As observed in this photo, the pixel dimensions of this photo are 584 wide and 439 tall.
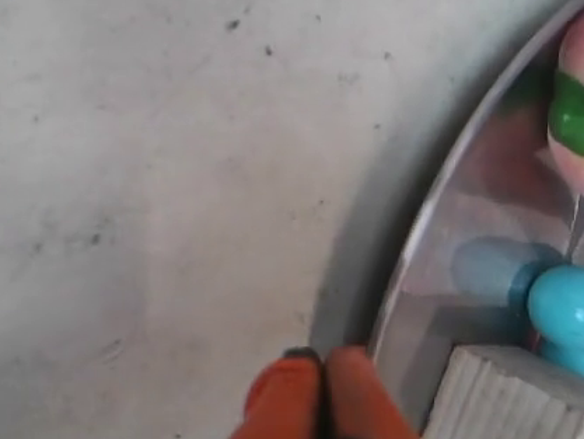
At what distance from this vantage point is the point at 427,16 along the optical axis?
0.582ft

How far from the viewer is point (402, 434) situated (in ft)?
0.286

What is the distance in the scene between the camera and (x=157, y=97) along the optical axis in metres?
0.134

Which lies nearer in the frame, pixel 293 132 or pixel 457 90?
pixel 293 132

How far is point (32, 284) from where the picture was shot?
12.8 cm

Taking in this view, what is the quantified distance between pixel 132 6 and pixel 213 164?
0.119 feet

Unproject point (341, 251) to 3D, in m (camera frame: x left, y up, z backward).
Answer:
(-0.013, -0.009, -0.182)

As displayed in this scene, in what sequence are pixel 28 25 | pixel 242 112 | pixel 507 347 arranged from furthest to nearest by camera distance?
pixel 507 347
pixel 242 112
pixel 28 25

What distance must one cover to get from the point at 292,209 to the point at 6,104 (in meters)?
0.070

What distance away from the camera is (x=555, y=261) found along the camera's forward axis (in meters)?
0.264

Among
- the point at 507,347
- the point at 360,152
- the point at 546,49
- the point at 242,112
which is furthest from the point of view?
the point at 507,347

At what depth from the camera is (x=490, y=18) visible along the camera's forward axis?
19.5 cm

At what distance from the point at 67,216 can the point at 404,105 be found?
0.093 m

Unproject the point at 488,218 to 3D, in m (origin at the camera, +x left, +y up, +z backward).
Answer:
(-0.064, 0.000, -0.224)

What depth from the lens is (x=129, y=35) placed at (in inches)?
4.99

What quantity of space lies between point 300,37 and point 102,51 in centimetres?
4.6

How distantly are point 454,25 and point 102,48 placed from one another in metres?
0.101

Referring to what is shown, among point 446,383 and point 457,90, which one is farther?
point 446,383

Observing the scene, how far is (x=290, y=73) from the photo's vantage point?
0.153 m

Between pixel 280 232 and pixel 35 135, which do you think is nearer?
pixel 35 135

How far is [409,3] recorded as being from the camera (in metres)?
0.172

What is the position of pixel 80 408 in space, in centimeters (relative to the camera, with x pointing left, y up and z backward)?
(4.3, -3.8, -14.3)

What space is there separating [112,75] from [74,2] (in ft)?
0.045
